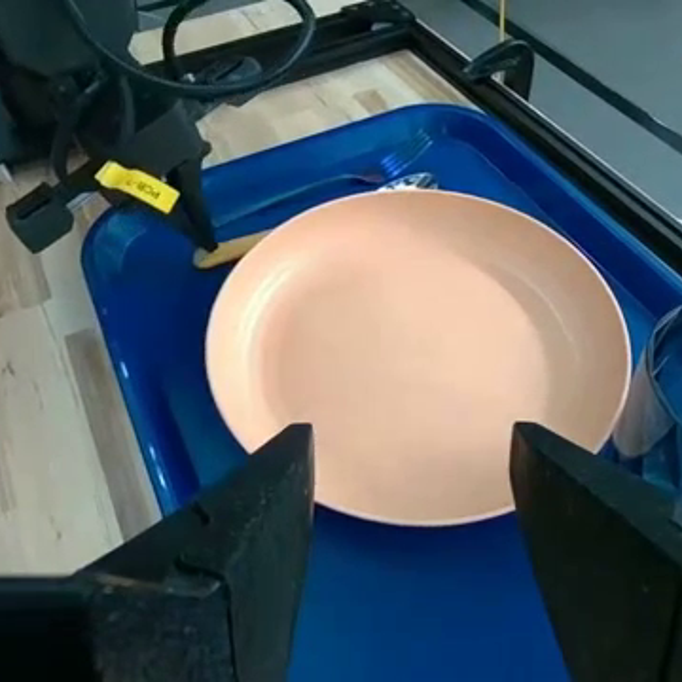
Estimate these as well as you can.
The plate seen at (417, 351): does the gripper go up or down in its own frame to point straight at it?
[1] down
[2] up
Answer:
[1]
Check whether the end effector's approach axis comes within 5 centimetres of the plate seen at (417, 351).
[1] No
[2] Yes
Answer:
[1]
